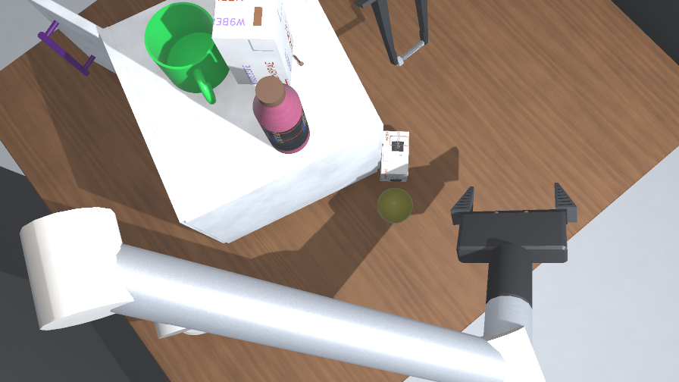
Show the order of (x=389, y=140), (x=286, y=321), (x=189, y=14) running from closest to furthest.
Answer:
1. (x=286, y=321)
2. (x=189, y=14)
3. (x=389, y=140)

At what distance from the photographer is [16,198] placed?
1.225m

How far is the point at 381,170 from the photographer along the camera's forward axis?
35.86 inches

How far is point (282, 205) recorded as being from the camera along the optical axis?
883mm

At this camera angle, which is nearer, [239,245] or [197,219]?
[197,219]

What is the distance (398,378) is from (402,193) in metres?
0.287

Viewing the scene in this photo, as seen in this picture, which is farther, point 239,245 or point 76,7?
point 76,7

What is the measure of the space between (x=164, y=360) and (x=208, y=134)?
39.6cm

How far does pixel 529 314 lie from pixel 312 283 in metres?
0.427

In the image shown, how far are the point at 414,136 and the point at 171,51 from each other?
0.414m

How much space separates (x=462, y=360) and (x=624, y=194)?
147.8cm

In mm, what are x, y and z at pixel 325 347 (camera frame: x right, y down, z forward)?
(-11, 122, 451)

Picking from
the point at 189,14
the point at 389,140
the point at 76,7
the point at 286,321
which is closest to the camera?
the point at 286,321

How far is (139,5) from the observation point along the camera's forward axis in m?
1.051

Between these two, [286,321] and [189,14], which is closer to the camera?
[286,321]

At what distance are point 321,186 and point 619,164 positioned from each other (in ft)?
1.613

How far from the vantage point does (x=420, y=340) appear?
19.12 inches

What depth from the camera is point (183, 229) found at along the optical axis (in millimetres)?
963

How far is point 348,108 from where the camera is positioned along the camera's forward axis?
2.469 ft

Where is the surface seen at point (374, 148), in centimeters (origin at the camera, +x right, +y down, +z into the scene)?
(5.0, -6.0, 82.1)

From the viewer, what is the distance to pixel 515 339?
0.529m

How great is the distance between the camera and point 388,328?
475 mm

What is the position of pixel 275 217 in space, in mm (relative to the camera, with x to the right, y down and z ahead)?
(-104, 44, 938)
